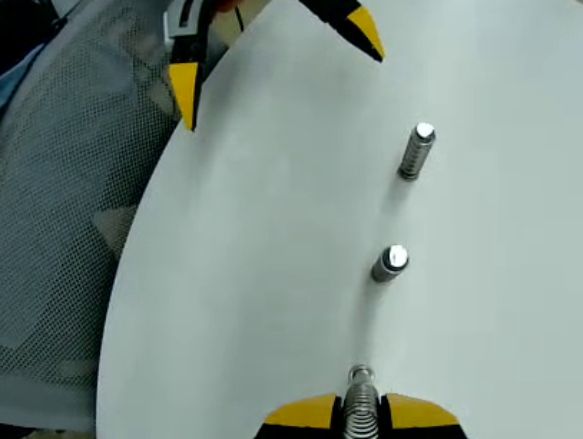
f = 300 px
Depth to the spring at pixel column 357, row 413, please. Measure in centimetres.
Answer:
9 centimetres
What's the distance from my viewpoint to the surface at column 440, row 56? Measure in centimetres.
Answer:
26 centimetres
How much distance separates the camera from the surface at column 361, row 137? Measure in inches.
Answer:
9 inches
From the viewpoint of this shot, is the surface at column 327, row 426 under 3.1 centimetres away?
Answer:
no
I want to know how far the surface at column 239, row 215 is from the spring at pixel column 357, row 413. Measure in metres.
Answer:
0.18 metres
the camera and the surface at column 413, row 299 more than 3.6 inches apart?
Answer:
yes
